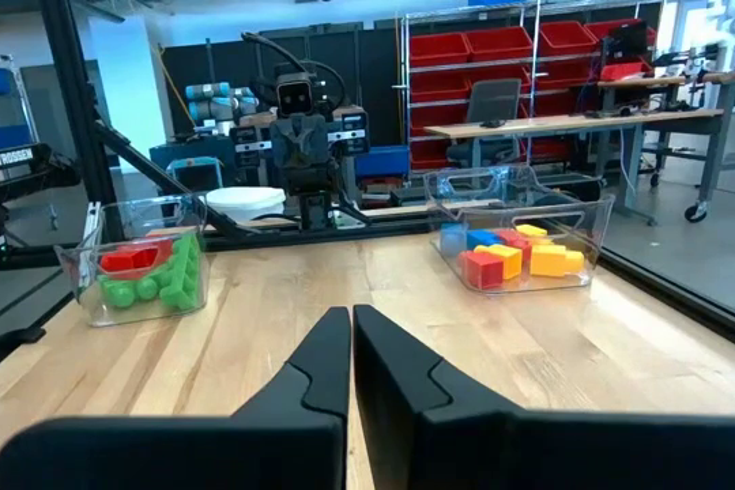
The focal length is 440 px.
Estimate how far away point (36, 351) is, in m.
0.49
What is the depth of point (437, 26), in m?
4.48
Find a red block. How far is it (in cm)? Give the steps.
Pixel: (481, 264)
Edges: (463, 270), (502, 270)
Span in the image = 502 - 463 = 39 px
Actual span ≈ 4.6 cm
Distance from the camera = focal length * actual span / span in the image = 440 * 4.6 / 39 = 51.9 cm
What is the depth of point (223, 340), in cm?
47.9
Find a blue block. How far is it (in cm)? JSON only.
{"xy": [481, 237], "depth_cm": 54.6}
